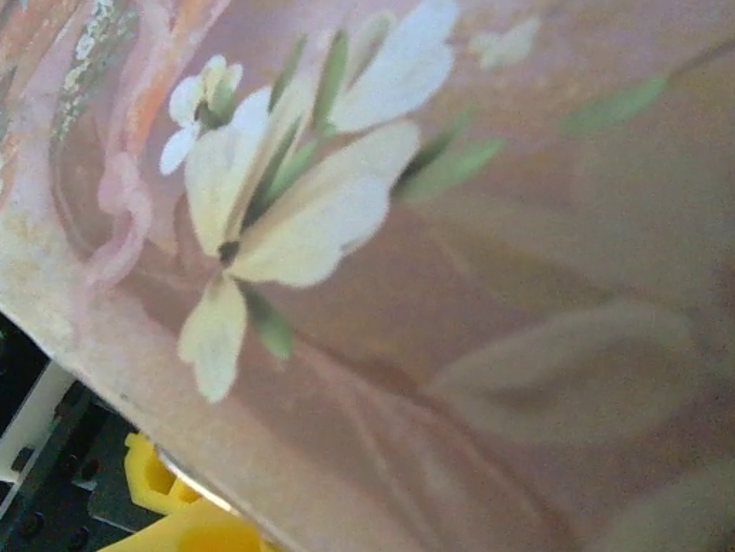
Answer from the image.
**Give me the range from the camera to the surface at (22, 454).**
15 cm

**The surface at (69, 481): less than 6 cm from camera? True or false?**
False

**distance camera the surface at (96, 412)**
15 cm

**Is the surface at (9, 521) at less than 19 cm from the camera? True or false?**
True

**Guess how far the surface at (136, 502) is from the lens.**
13 cm

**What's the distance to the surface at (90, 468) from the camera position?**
15 cm

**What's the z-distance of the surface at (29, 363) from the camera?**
14 cm

